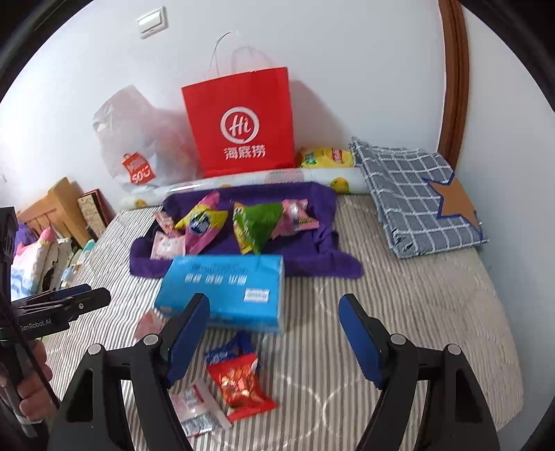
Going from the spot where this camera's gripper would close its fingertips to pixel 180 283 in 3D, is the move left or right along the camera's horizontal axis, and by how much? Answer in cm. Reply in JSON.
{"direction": "left", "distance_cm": 11.7}

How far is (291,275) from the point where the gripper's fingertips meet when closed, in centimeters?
17.6

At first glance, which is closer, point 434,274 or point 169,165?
point 434,274

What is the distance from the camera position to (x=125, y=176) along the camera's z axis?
46.3 cm

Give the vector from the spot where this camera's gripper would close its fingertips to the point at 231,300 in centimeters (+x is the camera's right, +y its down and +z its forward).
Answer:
(-4.7, 2.7, 9.2)

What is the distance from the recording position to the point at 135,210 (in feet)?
1.659

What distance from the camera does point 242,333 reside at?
235mm

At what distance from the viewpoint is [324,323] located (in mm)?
250

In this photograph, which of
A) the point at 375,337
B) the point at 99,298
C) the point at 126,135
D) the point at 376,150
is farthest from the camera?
the point at 376,150

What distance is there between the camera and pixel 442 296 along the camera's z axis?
0.801 ft

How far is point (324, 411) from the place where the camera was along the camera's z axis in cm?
17.0

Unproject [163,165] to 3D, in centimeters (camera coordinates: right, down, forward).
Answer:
(-26.9, -18.4, 44.4)

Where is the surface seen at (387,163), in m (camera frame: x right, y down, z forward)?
(0.261, -0.180, 0.420)

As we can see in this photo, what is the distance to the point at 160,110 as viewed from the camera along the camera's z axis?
1.511 ft

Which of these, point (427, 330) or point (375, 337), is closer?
point (375, 337)

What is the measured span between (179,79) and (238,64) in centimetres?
16.3

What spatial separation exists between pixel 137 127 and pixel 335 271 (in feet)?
1.647

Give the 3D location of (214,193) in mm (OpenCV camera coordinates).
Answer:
(-115, -93, 392)

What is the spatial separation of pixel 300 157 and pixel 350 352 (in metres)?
0.441

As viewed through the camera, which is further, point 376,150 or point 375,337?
point 376,150

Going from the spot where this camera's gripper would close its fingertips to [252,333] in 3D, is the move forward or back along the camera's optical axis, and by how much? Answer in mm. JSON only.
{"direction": "forward", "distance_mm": 120}

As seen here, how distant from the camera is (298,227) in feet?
1.105

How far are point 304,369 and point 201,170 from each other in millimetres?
522

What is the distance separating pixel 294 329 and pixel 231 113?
0.417 metres

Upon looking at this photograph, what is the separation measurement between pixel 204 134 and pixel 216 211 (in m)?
0.208

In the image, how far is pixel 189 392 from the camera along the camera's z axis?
0.187 meters

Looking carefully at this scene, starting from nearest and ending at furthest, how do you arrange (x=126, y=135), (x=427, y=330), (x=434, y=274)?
(x=427, y=330) → (x=434, y=274) → (x=126, y=135)
